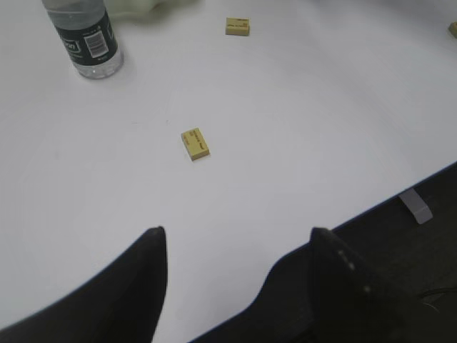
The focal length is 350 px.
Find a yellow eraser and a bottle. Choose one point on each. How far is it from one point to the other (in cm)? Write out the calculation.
Yellow eraser: pixel (193, 138), depth ~ 38.5 cm
Bottle: pixel (81, 23), depth ~ 37.2 cm
Gap across the image ~ 16.7 cm
Depth gap = 38.5 - 37.2 = 1.3 cm
Distance = sqrt(gap across the image**2 + depth gap**2) = sqrt(16.7**2 + 1.3**2) = 16.8 cm
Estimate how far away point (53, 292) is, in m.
0.32
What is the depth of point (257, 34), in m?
0.49
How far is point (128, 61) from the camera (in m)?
0.46
